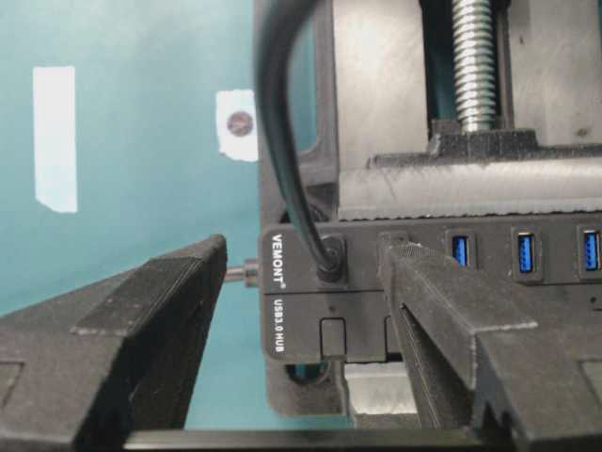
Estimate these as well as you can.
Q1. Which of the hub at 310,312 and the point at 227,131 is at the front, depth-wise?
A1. The hub at 310,312.

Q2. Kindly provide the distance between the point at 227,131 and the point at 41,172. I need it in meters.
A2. 0.082 m.

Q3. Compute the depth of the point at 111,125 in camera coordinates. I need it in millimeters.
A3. 261 mm.

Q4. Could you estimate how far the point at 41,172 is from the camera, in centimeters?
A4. 26.2 cm.

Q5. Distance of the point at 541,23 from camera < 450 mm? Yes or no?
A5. Yes.

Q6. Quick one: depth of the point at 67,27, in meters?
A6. 0.264 m.

